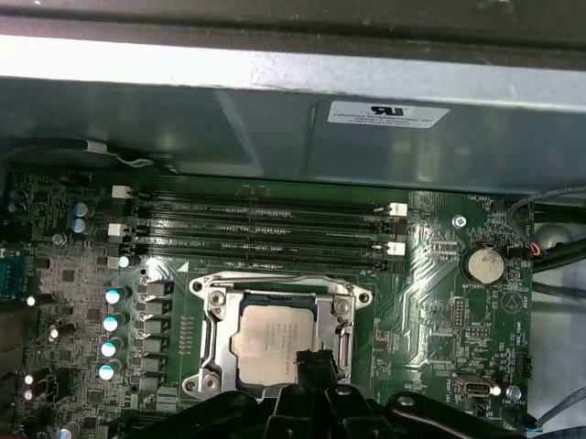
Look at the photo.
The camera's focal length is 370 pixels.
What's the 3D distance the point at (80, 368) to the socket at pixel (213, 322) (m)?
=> About 0.082m apart.
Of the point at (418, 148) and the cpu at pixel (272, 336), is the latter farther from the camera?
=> yep
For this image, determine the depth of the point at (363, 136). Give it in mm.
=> 119mm or so.
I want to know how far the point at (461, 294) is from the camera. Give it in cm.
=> 20.5cm.
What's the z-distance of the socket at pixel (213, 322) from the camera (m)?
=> About 0.200m from the camera.
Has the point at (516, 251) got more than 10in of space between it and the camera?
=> nope
